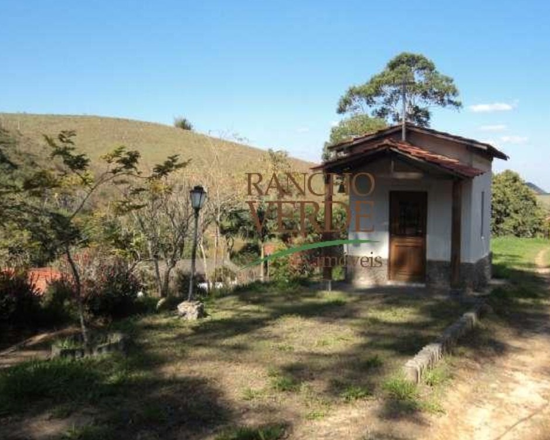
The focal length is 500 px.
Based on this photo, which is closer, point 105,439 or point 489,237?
point 105,439

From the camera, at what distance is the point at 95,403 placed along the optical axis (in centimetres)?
494

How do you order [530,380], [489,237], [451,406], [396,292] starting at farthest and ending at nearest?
[489,237]
[396,292]
[530,380]
[451,406]

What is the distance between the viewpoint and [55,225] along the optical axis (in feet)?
23.1

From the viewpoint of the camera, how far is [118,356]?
6451 mm

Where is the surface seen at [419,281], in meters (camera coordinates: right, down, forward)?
(3.35, 1.43, 11.38)

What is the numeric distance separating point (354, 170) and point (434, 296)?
3.36 metres

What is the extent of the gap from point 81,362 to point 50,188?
2333 mm

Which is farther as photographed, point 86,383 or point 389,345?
point 389,345

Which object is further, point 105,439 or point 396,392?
point 396,392

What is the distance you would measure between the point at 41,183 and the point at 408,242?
7.84m

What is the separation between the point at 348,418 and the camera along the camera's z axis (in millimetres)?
4533

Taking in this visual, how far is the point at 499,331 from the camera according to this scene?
799cm

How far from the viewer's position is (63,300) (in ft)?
35.3

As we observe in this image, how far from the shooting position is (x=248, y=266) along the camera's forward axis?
58.9 feet

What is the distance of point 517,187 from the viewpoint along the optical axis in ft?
118

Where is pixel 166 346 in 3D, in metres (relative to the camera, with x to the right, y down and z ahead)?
(-1.50, 1.76, 7.09)

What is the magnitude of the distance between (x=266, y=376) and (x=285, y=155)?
17.3 metres

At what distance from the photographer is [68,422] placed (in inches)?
178

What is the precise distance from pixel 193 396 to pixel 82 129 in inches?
2115

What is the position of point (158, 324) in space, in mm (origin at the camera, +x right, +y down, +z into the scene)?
(-1973, 1770, 8658)

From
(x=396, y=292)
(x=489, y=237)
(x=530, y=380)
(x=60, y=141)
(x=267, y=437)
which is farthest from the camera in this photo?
(x=489, y=237)

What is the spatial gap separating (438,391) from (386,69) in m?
29.4
